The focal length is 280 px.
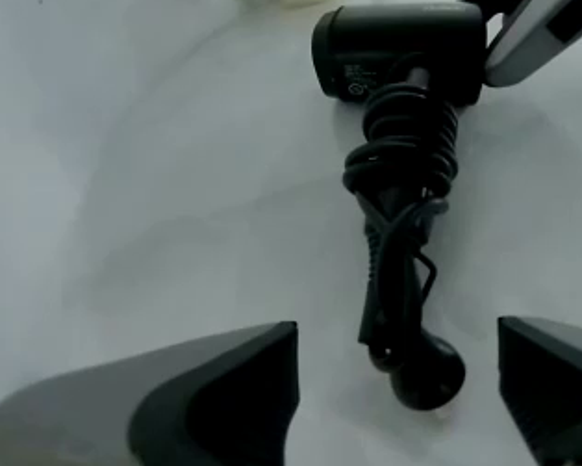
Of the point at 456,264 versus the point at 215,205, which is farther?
the point at 215,205

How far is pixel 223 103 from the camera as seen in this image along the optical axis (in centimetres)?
27.9

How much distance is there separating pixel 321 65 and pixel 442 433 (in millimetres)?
218

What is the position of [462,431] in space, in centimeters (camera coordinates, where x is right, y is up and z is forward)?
(6.4, -9.0, 9.6)

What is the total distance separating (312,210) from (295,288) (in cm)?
4.8

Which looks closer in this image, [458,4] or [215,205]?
[458,4]

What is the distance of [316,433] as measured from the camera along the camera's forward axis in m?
0.121

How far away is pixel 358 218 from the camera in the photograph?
0.521 feet

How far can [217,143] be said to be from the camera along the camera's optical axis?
24.5cm

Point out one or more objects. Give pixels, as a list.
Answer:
- cord [401, 142]

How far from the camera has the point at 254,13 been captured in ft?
1.350

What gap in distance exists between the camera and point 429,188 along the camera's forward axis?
10.5 centimetres

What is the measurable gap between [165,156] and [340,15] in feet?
0.654

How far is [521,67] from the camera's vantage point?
95 mm

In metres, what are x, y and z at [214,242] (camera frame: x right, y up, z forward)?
(-0.050, -0.007, 0.194)

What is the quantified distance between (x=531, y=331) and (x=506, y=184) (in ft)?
0.314

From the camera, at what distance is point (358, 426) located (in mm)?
115

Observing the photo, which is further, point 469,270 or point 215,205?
point 215,205
